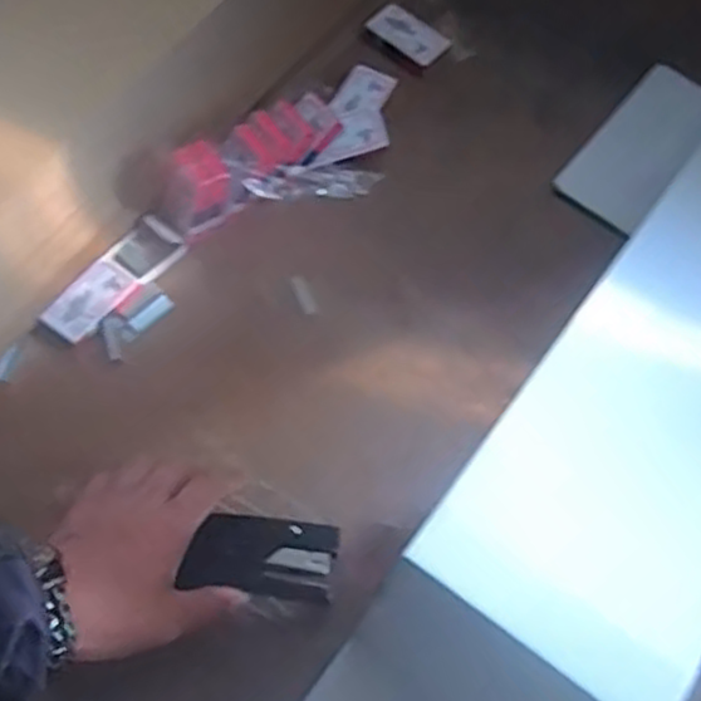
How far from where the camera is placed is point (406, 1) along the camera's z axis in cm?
80.5

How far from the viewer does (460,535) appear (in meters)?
0.373

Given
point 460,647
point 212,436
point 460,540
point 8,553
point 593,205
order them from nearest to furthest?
point 460,540
point 8,553
point 460,647
point 212,436
point 593,205

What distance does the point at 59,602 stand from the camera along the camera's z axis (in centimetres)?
45.2

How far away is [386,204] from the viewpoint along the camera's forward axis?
0.703 metres

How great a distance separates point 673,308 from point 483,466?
19.2cm

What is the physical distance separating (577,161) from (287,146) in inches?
9.55

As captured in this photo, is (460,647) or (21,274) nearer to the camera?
(460,647)

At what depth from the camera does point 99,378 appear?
0.636 meters

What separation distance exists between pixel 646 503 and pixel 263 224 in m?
0.389

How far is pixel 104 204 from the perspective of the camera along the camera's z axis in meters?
0.663

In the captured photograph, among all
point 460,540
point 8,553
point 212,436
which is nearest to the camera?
point 460,540

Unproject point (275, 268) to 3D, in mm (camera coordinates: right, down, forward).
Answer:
(-58, -64, 676)

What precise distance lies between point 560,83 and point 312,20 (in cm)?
22.8

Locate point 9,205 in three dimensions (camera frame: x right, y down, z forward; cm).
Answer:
(-23.8, -10.1, 61.1)

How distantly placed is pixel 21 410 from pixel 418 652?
0.322 meters

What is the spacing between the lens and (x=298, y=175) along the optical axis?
693 mm

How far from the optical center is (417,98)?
74.9 cm

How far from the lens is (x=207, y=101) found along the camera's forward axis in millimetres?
701

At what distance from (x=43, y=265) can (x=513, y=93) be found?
0.421 meters

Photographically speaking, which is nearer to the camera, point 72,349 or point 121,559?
point 121,559

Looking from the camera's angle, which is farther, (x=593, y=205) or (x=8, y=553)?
(x=593, y=205)

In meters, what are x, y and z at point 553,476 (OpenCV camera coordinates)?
(0.093, 0.058, 0.401)
